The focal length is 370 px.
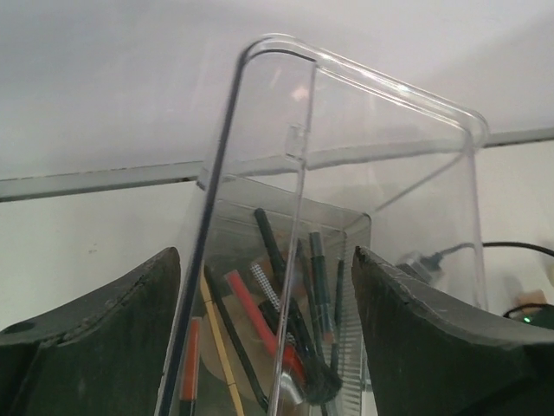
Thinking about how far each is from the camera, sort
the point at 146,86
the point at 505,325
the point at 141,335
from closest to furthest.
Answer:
the point at 505,325
the point at 141,335
the point at 146,86

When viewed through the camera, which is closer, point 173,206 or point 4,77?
point 4,77

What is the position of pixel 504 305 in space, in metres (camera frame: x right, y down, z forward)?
(0.363, 0.156, 0.598)

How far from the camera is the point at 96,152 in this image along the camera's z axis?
1.394ft

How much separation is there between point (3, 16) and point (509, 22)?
0.459 m

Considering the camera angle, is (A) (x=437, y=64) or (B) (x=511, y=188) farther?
(B) (x=511, y=188)

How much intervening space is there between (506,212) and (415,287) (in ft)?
2.228

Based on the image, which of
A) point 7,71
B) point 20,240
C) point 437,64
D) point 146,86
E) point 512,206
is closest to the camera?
point 7,71

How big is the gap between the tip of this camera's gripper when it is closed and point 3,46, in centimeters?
25.8

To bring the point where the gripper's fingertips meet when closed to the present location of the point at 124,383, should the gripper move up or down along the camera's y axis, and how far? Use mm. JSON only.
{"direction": "down", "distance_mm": 24}

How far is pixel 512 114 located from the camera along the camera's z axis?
665 millimetres

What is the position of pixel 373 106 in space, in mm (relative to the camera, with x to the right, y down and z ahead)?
(62, -65, 240)

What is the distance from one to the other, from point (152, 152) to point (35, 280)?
0.193 m

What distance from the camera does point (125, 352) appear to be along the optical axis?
3.54 inches

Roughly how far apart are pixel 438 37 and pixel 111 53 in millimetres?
319

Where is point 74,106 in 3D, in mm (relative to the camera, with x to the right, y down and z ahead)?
(-189, -95, 341)

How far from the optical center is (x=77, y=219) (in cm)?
42.7

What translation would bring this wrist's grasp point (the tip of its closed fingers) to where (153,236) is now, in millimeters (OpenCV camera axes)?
(-146, 16, 301)

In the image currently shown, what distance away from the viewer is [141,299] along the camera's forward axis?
101mm

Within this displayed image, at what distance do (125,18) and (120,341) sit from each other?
0.847 feet

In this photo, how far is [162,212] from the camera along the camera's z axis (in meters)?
0.464

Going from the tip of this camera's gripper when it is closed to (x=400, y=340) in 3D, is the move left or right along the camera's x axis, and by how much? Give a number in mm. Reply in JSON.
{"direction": "right", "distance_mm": 36}

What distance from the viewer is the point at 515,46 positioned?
44.4cm

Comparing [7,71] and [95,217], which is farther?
[95,217]

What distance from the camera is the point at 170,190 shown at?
1.564 ft

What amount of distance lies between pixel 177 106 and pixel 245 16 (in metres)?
0.127

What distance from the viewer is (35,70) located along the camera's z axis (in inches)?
11.38
